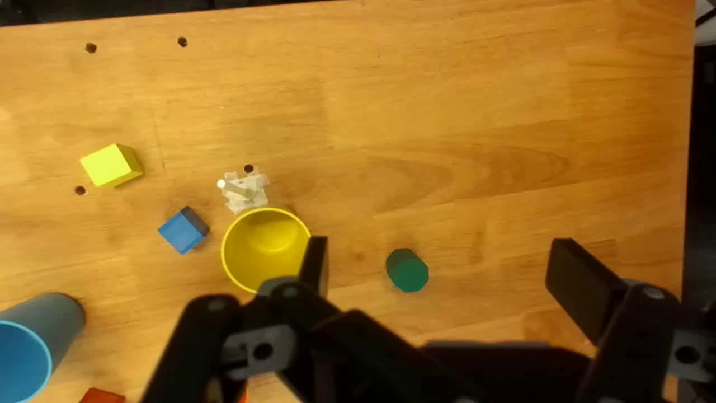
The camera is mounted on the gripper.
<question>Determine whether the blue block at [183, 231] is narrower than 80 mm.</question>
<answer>yes</answer>
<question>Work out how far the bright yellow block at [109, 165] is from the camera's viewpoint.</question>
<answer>The camera is 370 mm from the bright yellow block at [109, 165].</answer>
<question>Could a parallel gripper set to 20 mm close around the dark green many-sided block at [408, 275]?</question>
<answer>no</answer>
